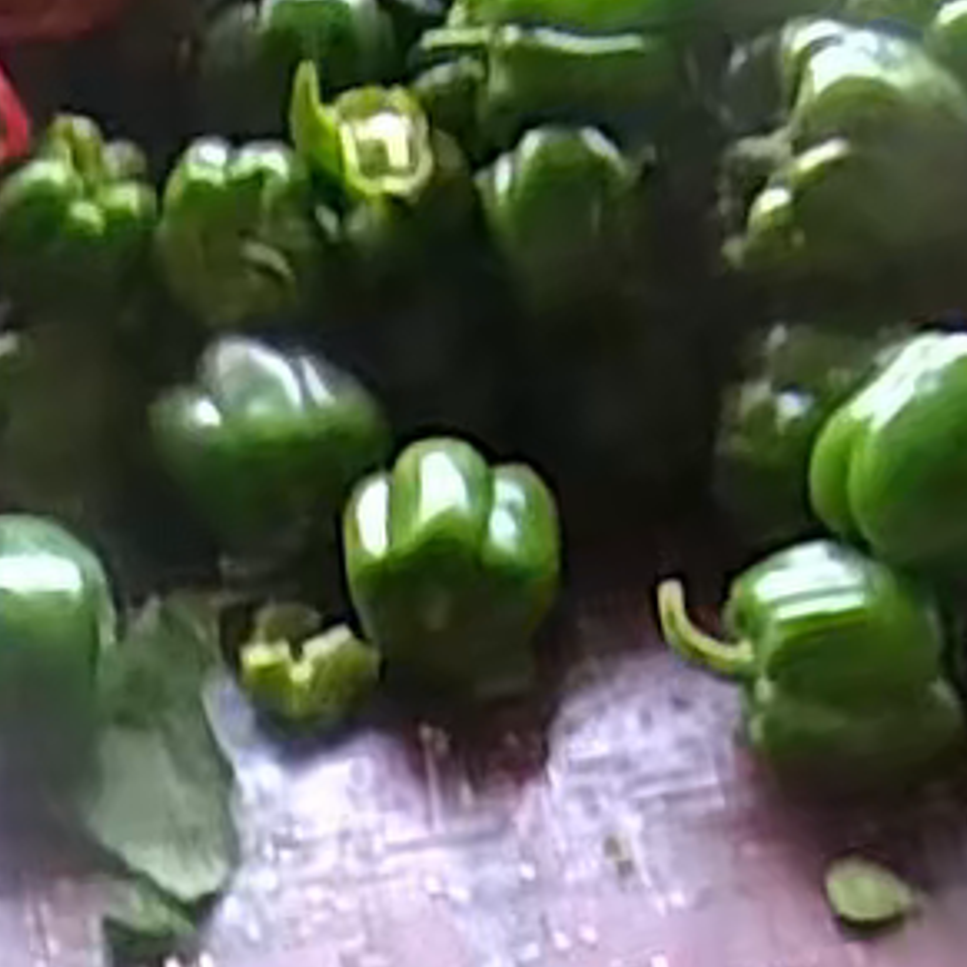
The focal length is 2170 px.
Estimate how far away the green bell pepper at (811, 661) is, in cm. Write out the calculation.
Edge pixels: (661, 633), (947, 633)
Physical size: about 9.4 cm
Size in the image = 947 - 661 = 286 px
Depth = focal length * physical size / size in the image = 2170 * 9.4 / 286 = 71.3 cm
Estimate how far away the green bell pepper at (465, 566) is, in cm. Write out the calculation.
Edge pixels: (450, 436), (450, 692)
Physical size: about 9.0 cm
Size in the image = 692 - 436 = 256 px
Depth = focal length * physical size / size in the image = 2170 * 9.0 / 256 = 76.3 cm
